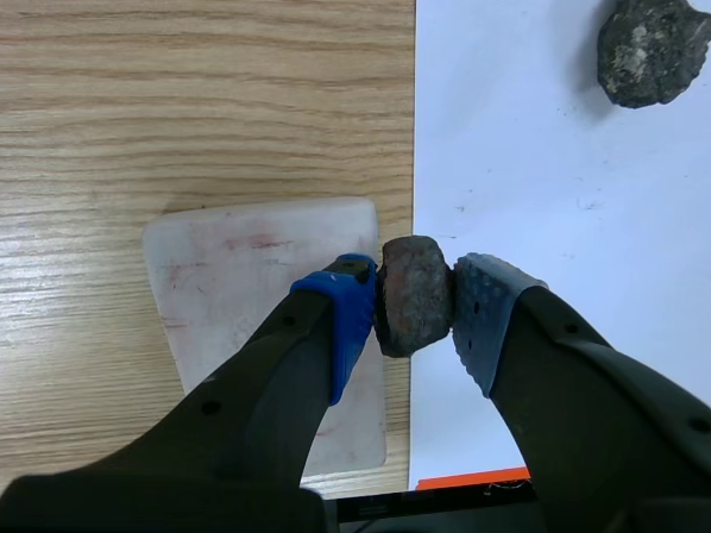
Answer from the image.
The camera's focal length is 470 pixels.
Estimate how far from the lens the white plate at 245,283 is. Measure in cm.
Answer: 12.9 cm.
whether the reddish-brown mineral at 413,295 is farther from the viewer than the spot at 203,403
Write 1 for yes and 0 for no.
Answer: 1
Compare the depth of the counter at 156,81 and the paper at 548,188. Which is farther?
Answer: The paper.
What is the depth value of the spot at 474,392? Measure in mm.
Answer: 170 mm.
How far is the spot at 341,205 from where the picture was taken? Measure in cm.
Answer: 12.4 cm.
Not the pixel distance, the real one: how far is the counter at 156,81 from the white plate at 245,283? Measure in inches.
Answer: 2.2 in.
